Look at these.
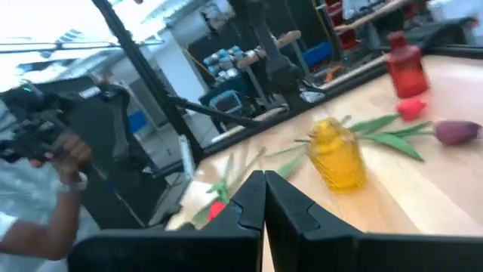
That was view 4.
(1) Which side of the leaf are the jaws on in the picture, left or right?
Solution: Left
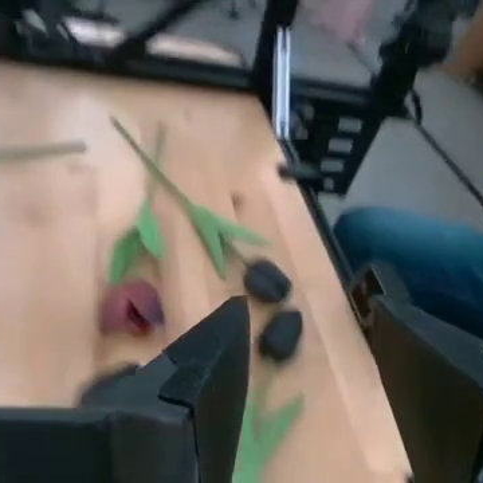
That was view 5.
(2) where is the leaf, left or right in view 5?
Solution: Left
